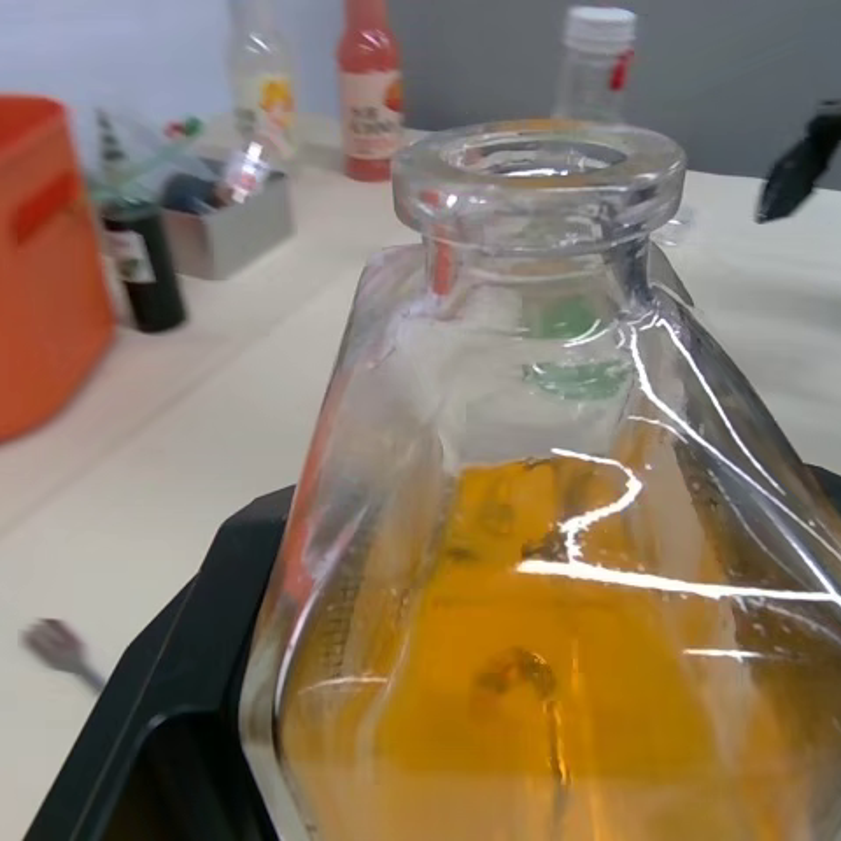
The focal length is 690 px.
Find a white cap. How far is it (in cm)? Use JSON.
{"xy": [600, 30], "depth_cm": 40.1}
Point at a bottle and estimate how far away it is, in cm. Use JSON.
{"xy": [367, 51], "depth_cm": 65.3}
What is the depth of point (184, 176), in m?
0.534
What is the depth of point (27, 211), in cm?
35.6
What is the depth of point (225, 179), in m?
0.547
